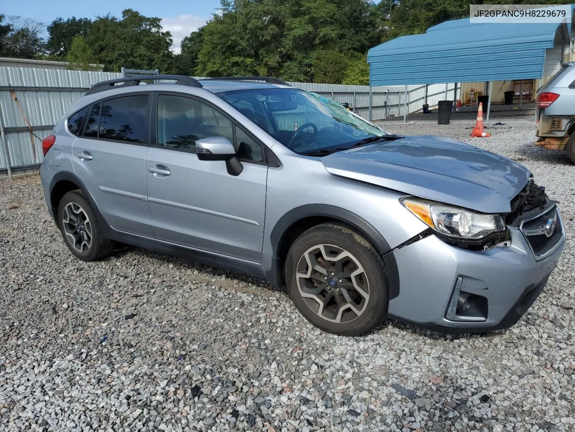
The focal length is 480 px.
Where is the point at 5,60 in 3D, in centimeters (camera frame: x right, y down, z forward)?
(-1488, -819, 2517)

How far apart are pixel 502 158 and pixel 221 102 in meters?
2.18

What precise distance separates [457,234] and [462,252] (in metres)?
0.11

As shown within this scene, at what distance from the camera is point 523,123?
18984 mm

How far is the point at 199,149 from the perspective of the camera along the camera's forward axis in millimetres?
3277

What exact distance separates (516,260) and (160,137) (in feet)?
9.32

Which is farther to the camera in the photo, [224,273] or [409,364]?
[224,273]

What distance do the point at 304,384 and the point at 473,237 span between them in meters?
1.29

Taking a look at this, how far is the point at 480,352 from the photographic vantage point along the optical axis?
3.06 metres

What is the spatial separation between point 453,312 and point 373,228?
666mm

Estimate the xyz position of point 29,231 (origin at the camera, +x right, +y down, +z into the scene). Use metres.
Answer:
(-3.40, 0.21, 6.28)

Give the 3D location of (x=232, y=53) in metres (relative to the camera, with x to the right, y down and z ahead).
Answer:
(-6.10, -17.95, 52.88)

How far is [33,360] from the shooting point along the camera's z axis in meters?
3.14

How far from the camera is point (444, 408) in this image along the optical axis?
2.55 metres

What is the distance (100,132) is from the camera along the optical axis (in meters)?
4.50

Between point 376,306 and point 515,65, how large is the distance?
21.3 m

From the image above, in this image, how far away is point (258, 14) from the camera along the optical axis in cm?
4931

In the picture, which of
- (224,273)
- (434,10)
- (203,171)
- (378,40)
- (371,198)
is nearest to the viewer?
(371,198)

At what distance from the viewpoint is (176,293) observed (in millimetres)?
4098

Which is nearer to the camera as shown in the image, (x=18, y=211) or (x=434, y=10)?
(x=18, y=211)

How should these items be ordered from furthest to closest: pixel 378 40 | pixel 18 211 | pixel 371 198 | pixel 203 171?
pixel 378 40 > pixel 18 211 > pixel 203 171 > pixel 371 198

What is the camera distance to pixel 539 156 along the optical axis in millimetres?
10562

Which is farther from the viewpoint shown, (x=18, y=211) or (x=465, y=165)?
(x=18, y=211)
